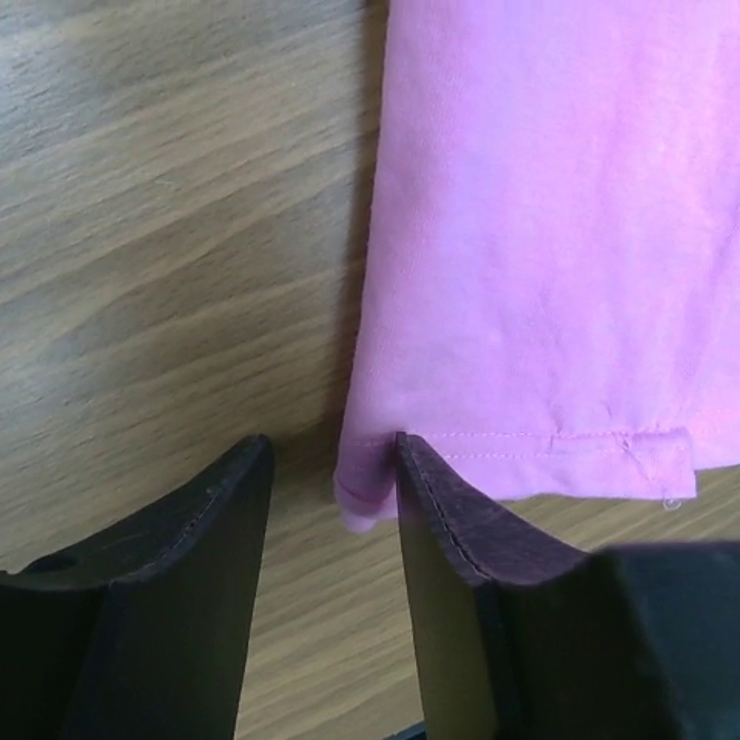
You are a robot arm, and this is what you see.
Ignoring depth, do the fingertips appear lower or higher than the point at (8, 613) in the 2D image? higher
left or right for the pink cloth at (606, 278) right
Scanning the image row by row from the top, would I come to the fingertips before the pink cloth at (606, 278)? nope
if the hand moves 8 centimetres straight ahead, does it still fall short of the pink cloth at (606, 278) nope
